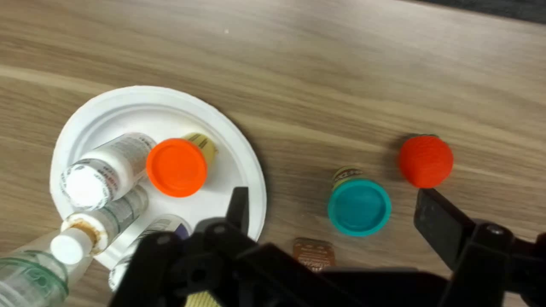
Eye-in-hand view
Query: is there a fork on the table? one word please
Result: no
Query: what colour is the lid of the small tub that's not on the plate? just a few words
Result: teal or blue-green
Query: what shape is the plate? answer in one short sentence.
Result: the plate is round.
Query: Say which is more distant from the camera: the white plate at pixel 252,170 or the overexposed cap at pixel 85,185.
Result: white plate
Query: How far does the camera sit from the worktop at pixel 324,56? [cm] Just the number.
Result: 27.7
